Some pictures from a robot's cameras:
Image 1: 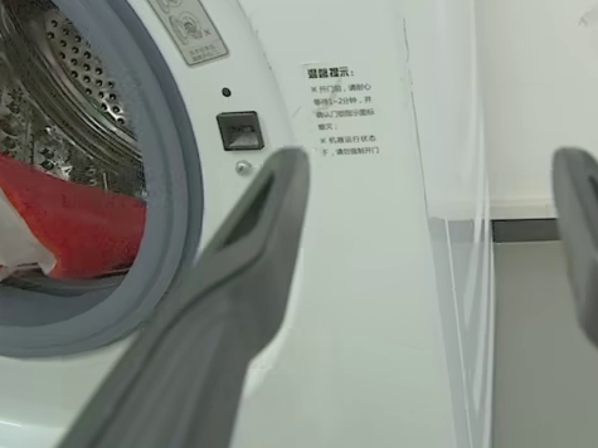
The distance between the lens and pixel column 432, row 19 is 34.5 centimeters.
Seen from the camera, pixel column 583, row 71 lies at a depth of 82.5 centimeters.
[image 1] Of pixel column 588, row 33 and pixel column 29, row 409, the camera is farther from pixel column 588, row 33.
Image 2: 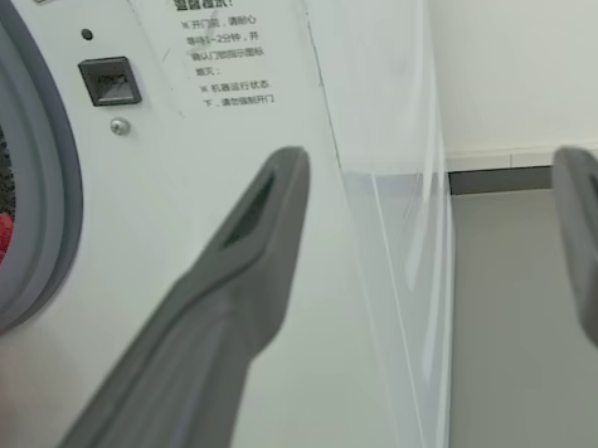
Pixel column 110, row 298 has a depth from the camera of 38.8 centimeters.
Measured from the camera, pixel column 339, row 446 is 39.8 centimeters away.
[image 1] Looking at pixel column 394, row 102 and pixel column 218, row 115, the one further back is pixel column 218, row 115.
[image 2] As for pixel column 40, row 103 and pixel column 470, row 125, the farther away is pixel column 470, row 125.
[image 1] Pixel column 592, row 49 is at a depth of 80.5 centimeters.
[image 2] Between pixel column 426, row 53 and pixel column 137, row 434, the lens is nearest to pixel column 137, row 434.
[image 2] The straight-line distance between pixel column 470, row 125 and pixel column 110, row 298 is 65.3 centimeters.
